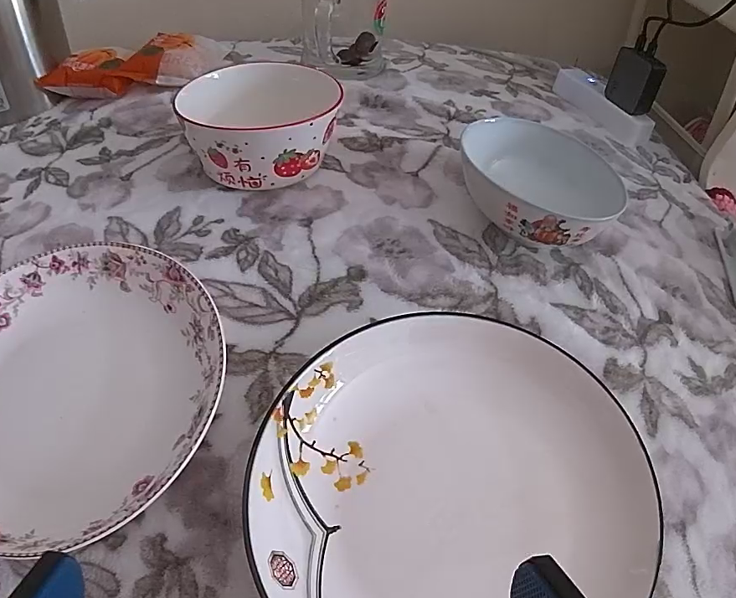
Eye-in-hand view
**Report the depth value at the spot at [578, 459]. Give it in inches.**
8.9

**Which is nearer in depth, the spot at [666, 286] or the spot at [433, 373]?**
spot at [433, 373]

**Which sits further from the lens, the spot at [395, 220] or the spot at [712, 593]?**
spot at [395, 220]

**Tell me the distance between the camera and the spot at [269, 164]. Give it in inches.**
12.7

**What's the distance from my viewpoint to the spot at [213, 73]? Give it in inches.**
13.9

**how far the spot at [433, 373] from the spot at [269, 164]
Give it in inches.**
6.8

